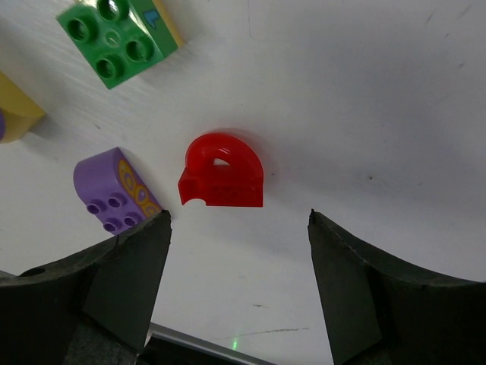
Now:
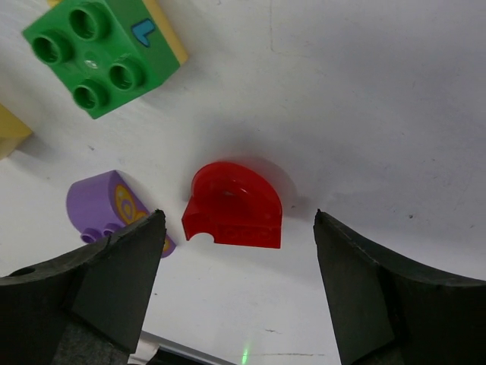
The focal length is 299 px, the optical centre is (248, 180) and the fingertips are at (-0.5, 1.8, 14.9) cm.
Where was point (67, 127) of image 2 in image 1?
[77, 108]
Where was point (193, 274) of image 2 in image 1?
[187, 247]
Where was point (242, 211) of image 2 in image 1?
[229, 173]
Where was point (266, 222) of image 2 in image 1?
[250, 183]
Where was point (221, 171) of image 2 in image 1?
[211, 140]
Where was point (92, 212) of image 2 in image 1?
[97, 185]
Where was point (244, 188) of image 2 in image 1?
[231, 153]
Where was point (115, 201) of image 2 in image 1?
[118, 173]
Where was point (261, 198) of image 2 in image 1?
[246, 161]
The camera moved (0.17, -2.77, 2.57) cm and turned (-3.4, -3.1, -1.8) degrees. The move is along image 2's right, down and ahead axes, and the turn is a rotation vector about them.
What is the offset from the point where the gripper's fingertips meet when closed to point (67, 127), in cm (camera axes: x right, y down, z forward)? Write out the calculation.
Match in image 1: (77, 108)
Lens distortion: small
Corrected for the turn = (77, 108) rotated by (3.4, 3.1, 1.8) degrees = (98, 86)
Disparity in y = 86 − 127 = -41 px
Pixels from centre = 86 − 180 = -94 px
Depth = (focal length × move down − pixels from centre × move ahead) / disparity = (299 × (-2.77) − (-94) × 2.57) / (-41) = (-828.23 − (-241.58)) / (-41) = -586.65 / (-41) = 14.3 cm
Right of the camera ≈ -8.8 cm
Down from the camera ≈ -2.6 cm
From the fingertips = (right, down, depth) − fingertips = (-8.8, -2.6, 14.3) − (-0.5, 1.8, 14.9) = (-8.3, -4.4, -0.6) cm
Is that point where the fingertips would close? no
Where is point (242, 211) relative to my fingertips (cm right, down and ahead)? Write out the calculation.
Match in image 1: (229, 173)
Lens distortion: small
Corrected for the turn = (229, 173) rotated by (3.4, 3.1, 1.8) degrees = (246, 155)
Disparity in y = 155 − 211 = -56 px
Pixels from centre = 155 − 180 = -25 px
Depth = (focal length × move down − pixels from centre × move ahead) / disparity = (299 × (-2.77) − (-25) × 2.57) / (-56) = (-828.23 − (-64.25)) / (-56) = -763.98 / (-56) = 13.6 cm
Right of the camera = (x − centre x) × depth / focal length = (242 − 248) × 13.6 / 299 = -0.3 cm
Down from the camera = (y − centre y) × depth / focal length = (211 − 180) × 13.6 / 299 = 1.4 cm
From the fingertips = (right, down, depth) − fingertips = (-0.3, 1.4, 13.6) − (-0.5, 1.8, 14.9) = (0.2, -0.4, -1.3) cm
Is that point where the fingertips would close? maybe
